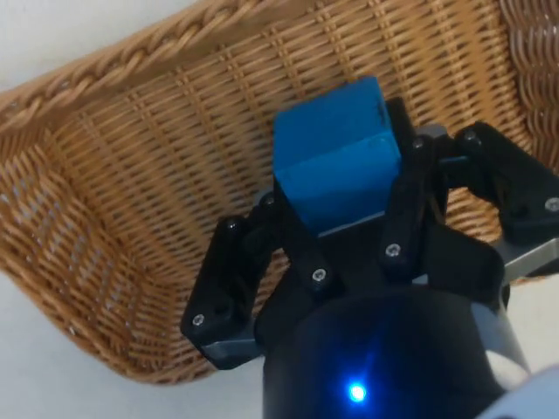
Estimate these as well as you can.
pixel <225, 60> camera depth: 26 cm
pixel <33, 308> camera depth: 37 cm
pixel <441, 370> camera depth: 10 cm
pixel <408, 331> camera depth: 11 cm
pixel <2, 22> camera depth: 26 cm
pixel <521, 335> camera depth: 39 cm
